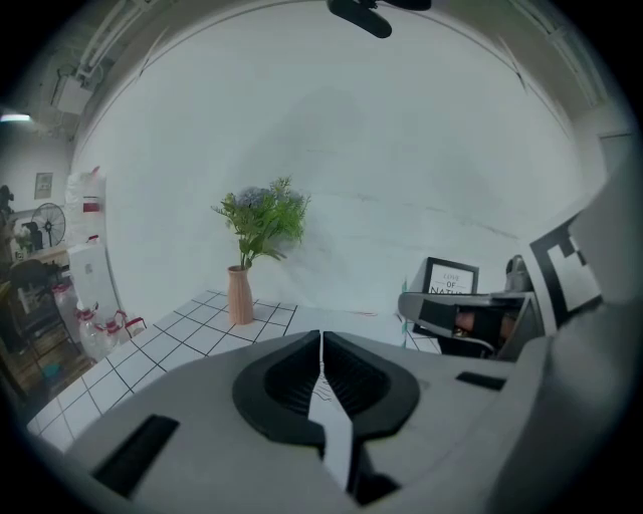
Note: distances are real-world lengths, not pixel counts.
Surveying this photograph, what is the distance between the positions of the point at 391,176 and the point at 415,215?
0.122 m

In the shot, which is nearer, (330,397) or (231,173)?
(330,397)

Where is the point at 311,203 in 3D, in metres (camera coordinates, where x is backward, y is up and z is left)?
(-0.372, 0.136, 0.023)

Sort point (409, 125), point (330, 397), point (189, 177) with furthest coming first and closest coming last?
point (189, 177) → point (409, 125) → point (330, 397)

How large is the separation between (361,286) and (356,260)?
7.6 cm

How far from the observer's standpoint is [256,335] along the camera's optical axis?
0.295m

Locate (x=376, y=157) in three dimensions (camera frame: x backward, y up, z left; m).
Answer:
(-0.337, 0.257, -0.142)

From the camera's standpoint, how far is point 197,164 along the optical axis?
364 millimetres

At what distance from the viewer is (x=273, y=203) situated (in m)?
0.283

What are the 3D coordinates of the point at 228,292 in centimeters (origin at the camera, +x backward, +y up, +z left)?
(-30.2, -8.0, 20.6)

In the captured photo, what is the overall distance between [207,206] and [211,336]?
1.216ft

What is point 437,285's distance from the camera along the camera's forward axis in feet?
1.124

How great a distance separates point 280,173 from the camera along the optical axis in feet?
1.183

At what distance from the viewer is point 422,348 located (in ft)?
0.926

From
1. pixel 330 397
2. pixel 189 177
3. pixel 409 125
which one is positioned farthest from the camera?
pixel 189 177

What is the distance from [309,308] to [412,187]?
0.437m

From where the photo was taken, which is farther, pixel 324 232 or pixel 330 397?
pixel 324 232

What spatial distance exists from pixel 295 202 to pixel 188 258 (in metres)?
0.429

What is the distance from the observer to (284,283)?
41.6 cm

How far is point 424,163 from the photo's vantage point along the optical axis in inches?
12.95

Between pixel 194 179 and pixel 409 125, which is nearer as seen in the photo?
pixel 409 125

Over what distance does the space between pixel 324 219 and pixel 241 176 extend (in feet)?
0.868

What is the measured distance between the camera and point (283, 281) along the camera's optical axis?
0.415 m
